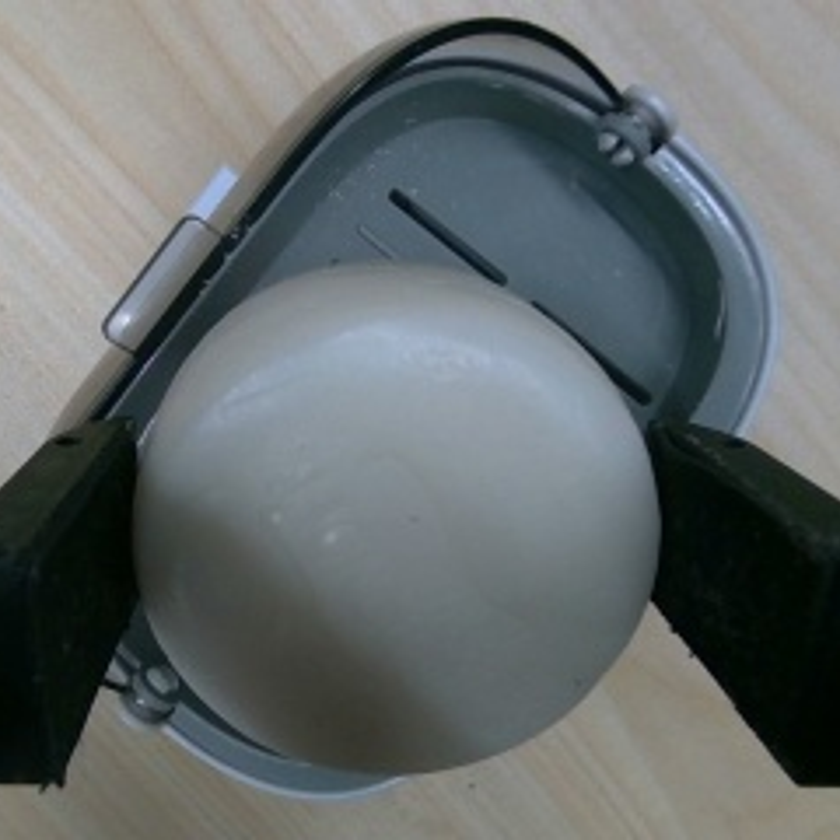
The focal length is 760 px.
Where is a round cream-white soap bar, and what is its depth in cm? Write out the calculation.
Location: (400, 516)
Edges: (138, 519), (656, 519)
Apparent size = 656 - 138 = 518 px
Physical size ~ 5.5 cm
Distance = focal length * physical size / apparent size = 760 * 5.5 / 518 = 8.1 cm
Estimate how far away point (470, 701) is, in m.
0.079
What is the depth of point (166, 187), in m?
0.160
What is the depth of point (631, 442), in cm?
8.0
